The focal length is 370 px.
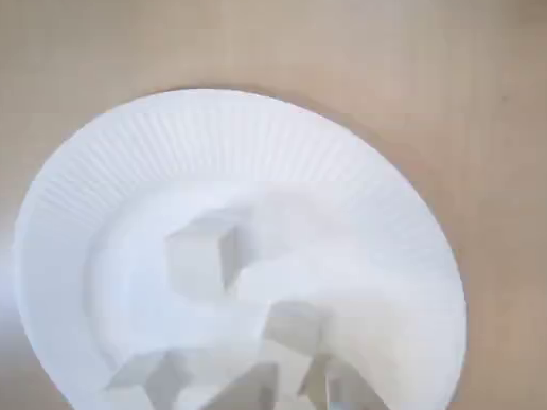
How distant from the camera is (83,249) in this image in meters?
0.160

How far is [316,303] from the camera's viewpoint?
0.157m

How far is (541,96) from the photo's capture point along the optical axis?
0.139m

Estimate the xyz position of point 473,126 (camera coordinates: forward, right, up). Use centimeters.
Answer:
(14.2, 7.0, 2.7)

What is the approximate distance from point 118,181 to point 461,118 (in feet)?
0.436

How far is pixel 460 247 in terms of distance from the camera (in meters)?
0.150

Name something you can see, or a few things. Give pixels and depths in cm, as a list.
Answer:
- plate (139,141): 14.2 cm

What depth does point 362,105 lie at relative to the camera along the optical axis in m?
0.144

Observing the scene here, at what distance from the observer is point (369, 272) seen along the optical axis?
14.9 centimetres

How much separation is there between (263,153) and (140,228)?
66mm

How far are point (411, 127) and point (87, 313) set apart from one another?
16.4cm

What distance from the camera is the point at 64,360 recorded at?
6.73 inches

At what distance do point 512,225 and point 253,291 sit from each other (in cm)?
10.3

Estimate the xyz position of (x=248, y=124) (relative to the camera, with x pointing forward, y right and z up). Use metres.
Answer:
(0.136, -0.009, 0.029)

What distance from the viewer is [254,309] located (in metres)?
0.162
